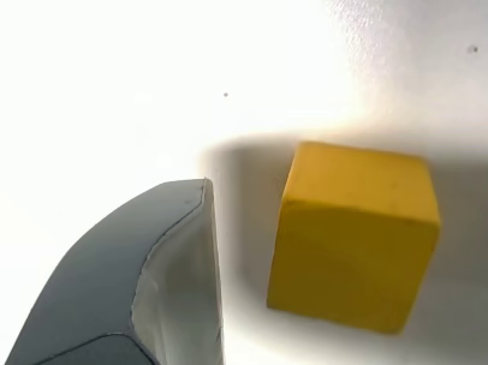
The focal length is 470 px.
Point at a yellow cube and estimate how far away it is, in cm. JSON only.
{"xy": [359, 223], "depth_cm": 11.6}
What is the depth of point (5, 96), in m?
0.176
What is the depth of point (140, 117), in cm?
16.5
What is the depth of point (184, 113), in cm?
16.0
